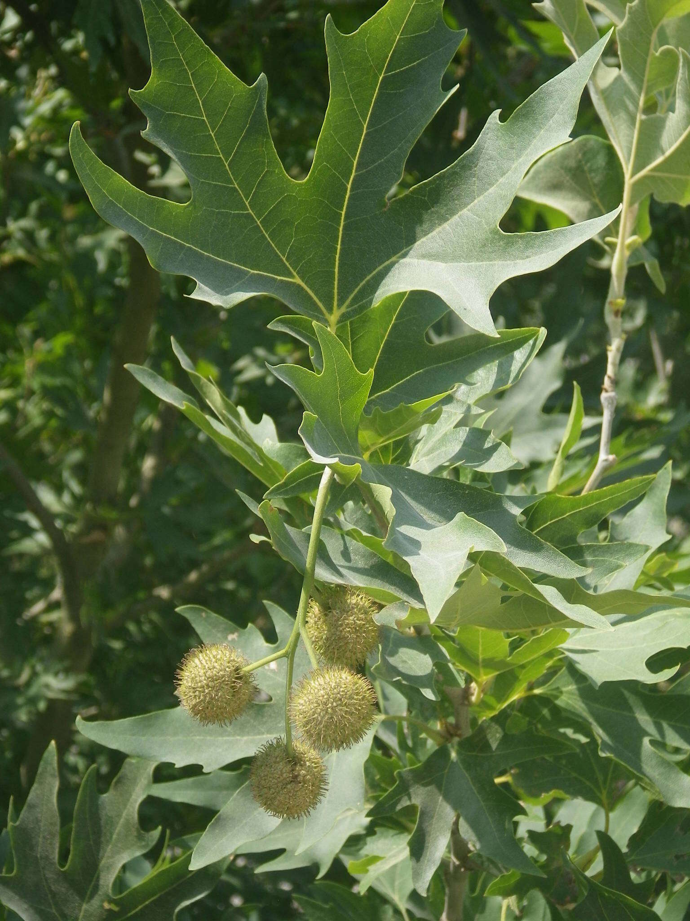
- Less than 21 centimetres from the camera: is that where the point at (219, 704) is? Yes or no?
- No
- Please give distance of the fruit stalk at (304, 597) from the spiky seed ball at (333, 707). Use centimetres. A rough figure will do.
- ~4 centimetres
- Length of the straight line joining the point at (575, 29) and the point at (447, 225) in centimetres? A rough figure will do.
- ~13 centimetres
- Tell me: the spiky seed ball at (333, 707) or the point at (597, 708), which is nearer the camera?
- The spiky seed ball at (333, 707)
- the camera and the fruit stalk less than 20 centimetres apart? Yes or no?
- No
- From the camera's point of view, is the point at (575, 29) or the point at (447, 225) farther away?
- The point at (575, 29)
